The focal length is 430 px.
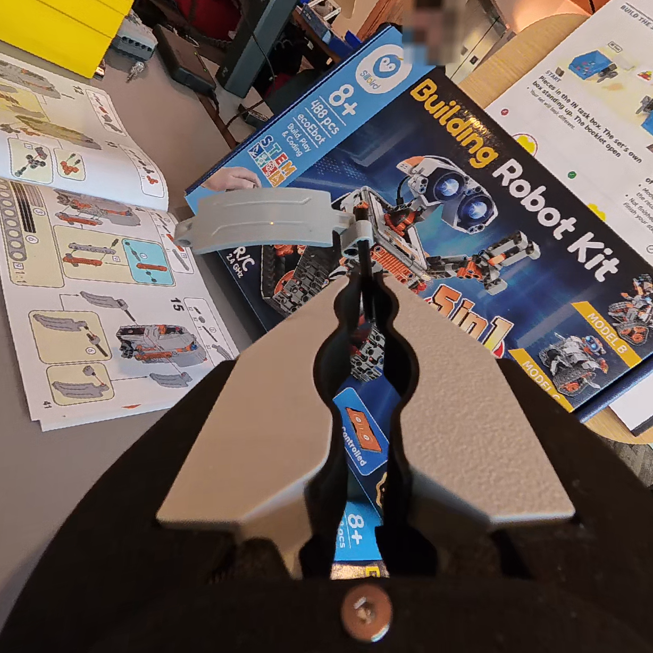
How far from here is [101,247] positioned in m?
0.31

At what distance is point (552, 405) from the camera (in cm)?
7.9

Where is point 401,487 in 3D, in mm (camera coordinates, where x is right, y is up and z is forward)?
(14, -27, 72)

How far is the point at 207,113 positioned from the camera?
59.0 cm

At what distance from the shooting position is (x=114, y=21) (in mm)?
422

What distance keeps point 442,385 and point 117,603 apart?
0.06 meters

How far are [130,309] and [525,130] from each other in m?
0.34

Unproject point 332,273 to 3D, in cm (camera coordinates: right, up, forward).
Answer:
(0.8, 3.9, 30.8)

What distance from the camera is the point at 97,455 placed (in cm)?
22.3

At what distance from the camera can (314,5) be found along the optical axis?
7.749ft

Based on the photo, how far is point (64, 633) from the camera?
57 mm

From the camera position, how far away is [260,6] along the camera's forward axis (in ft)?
2.07

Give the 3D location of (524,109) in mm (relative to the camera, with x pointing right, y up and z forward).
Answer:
(180, 194, 356)

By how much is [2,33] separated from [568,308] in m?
0.52

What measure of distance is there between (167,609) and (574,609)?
0.157 ft

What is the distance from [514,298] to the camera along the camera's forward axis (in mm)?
256
